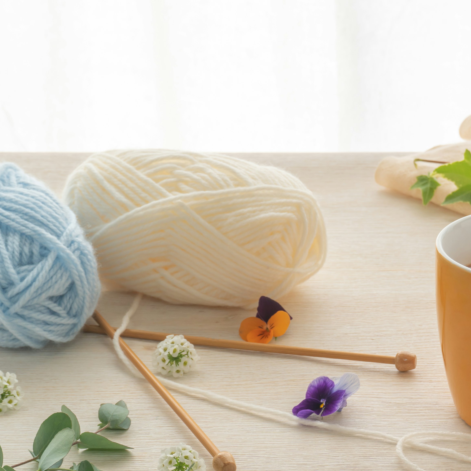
> Which is farther from the spot the photo was taken from, the wooden knitting needle at pixel (276, 348) or pixel (438, 436)?
(a) pixel (438, 436) (b) the wooden knitting needle at pixel (276, 348)
b
> Depth reading at the cream ball of yarn at pixel (196, 226)?
(a) 97.7cm (b) 383.5cm (c) 49.3cm (d) 193.6cm
c
> For this image, determine the depth of pixel (109, 254).
(a) 111.7cm (b) 76.0cm (c) 35.2cm (d) 51.7cm
d
> Camera distance of pixel (347, 219)?
(a) 134.9cm (b) 286.7cm (c) 63.5cm (d) 609.0cm
c
> Depth to pixel (114, 306), please.
(a) 53.0cm (b) 11.7cm (c) 25.0cm (d) 5.5cm
a
